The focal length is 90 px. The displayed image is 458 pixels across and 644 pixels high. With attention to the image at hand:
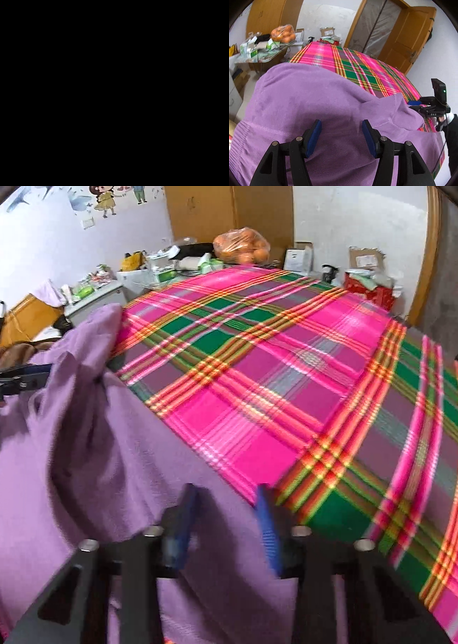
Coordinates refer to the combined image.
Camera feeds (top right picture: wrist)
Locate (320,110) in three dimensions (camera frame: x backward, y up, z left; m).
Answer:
(-0.124, -0.018, 0.032)

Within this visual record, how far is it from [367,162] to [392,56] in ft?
5.282

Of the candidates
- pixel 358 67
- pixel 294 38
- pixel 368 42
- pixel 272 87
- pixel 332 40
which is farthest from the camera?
pixel 368 42

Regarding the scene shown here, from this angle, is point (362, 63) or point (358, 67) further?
point (362, 63)

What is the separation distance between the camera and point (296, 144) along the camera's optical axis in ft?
0.211

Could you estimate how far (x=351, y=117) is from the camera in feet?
0.430

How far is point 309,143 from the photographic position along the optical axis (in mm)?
70

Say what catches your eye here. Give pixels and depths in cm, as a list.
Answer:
- purple garment (309,103): 12.8 cm

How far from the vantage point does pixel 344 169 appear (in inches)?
3.27

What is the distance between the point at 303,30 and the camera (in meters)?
1.048

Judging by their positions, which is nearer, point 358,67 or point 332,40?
point 358,67

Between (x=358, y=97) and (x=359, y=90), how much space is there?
0.042ft

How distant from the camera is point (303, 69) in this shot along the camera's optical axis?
172 millimetres

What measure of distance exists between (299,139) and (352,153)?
0.071 m

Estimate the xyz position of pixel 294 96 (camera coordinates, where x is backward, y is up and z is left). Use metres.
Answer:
(-0.130, 0.003, 0.079)

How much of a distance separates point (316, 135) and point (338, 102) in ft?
0.203

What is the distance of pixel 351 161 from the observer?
0.303 feet

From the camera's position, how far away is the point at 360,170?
0.284ft
